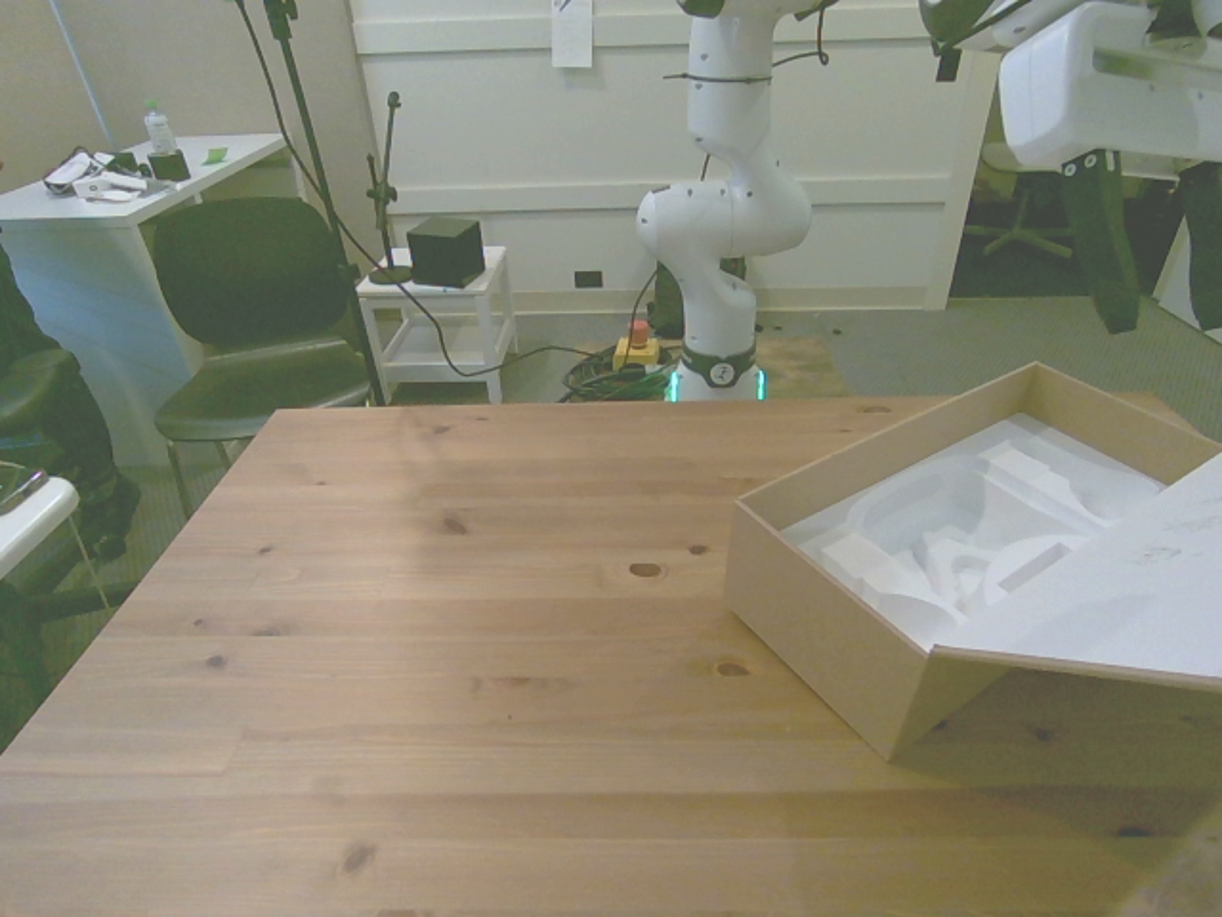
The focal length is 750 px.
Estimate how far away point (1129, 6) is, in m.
0.414
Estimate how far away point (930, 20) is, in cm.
54.7
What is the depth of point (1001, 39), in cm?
44.5
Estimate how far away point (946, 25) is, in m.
0.535
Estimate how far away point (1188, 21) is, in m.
0.423
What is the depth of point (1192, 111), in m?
0.440
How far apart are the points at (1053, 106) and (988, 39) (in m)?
0.169
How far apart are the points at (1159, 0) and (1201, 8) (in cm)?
3.3
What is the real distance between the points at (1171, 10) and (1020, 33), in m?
0.079
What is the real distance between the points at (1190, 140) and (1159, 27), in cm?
6.6
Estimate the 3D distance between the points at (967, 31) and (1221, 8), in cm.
14.7
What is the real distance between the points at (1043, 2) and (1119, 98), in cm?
6.8
